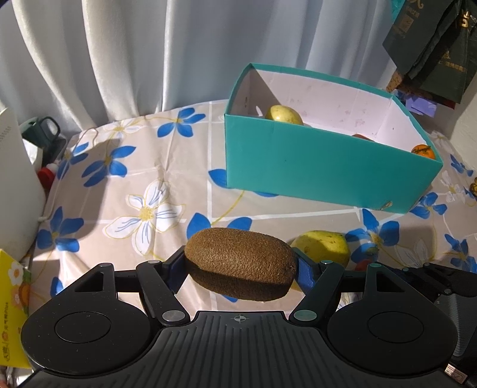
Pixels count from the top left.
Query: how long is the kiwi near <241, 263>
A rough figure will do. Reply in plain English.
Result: The object referred to as the kiwi near <241, 263> is roughly 6 cm long.
